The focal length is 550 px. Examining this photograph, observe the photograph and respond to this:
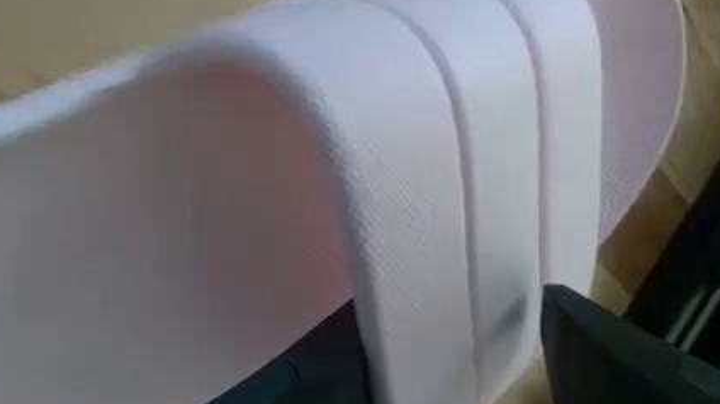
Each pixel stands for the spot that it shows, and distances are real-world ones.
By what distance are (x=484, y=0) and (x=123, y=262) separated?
92mm

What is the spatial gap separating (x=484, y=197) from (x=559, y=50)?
0.098 feet

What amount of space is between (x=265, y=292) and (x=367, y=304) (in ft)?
0.203

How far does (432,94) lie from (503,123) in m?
0.016

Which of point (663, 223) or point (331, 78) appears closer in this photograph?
point (331, 78)

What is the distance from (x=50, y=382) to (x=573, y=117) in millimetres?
124

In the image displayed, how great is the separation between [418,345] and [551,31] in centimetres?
5.8

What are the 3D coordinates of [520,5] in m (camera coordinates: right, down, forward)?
(0.027, -0.033, 0.091)

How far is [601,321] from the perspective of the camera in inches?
3.27

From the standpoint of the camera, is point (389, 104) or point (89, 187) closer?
point (389, 104)

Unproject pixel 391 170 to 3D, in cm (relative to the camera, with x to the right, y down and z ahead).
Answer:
(0.5, -0.4, 7.7)

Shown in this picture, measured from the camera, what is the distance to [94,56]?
0.386ft

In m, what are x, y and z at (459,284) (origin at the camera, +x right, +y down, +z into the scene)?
(0.017, 0.014, 0.091)

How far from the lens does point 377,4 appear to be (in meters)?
0.085

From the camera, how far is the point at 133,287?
12.7cm

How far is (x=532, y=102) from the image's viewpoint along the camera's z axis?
3.62 inches

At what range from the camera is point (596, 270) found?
20.4cm

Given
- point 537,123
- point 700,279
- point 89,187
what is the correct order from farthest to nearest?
1. point 700,279
2. point 89,187
3. point 537,123

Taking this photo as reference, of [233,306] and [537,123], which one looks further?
[233,306]

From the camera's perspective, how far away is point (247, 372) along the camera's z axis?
143 mm

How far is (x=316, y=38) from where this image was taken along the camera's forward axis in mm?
78

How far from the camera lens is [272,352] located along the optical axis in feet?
0.467

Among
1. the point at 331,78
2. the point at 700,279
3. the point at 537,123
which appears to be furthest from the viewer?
the point at 700,279
